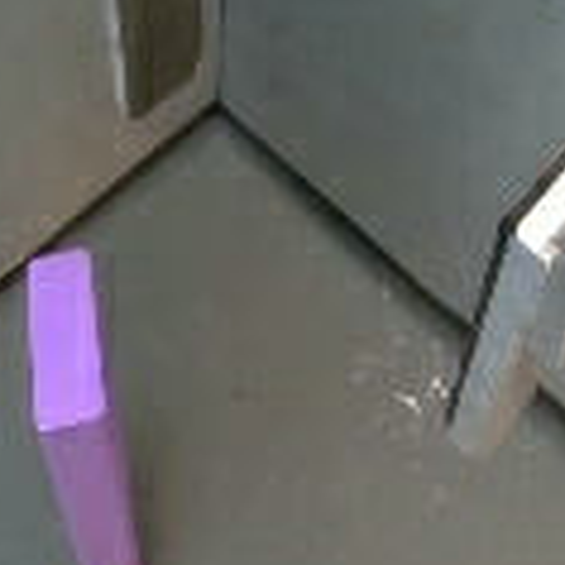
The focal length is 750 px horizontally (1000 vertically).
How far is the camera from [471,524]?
31.2 centimetres

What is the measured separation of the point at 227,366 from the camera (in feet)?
1.152

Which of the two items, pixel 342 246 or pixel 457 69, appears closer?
pixel 457 69

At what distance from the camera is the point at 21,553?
0.983 ft

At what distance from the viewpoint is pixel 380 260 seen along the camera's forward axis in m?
0.387

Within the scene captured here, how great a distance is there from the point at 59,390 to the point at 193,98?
0.770ft

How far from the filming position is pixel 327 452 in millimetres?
328

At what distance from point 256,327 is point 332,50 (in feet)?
0.391

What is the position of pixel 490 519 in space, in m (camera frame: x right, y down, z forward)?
(0.088, 0.075, 0.314)

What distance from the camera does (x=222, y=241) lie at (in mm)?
392

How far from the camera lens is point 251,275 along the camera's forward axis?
0.380 m

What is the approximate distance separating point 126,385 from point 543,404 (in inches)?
7.53

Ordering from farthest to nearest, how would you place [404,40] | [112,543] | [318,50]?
[318,50]
[404,40]
[112,543]

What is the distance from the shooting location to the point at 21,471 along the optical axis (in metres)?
0.319

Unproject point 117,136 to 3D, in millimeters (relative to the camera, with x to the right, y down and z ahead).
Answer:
(-88, -58, 404)

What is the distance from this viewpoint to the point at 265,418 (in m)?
0.337

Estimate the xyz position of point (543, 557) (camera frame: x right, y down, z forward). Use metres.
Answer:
(0.107, 0.085, 0.305)

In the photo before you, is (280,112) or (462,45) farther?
(280,112)

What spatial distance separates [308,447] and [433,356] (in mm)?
71

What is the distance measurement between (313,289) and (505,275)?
10.51 inches

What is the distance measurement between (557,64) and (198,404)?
0.196m

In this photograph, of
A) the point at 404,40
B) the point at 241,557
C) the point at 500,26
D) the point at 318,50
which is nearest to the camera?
the point at 241,557
